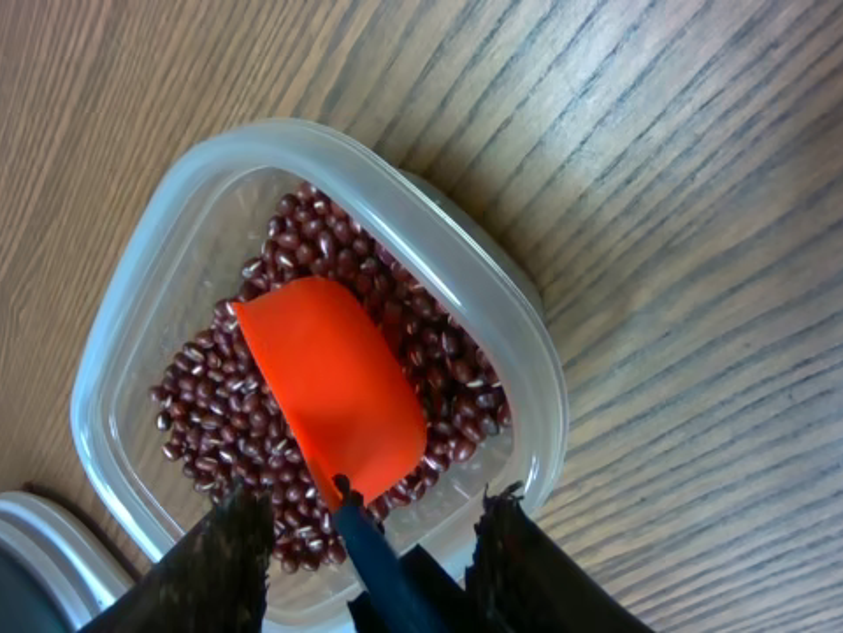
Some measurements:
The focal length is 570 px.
Q: Suppose a toy car drives from the bowl at (199,231) straight to the photo's left side. Does it have to cross the middle of the photo?
A: No
Q: Does the bowl at (199,231) come after or before the image centre in a right-to-left scan?
A: After
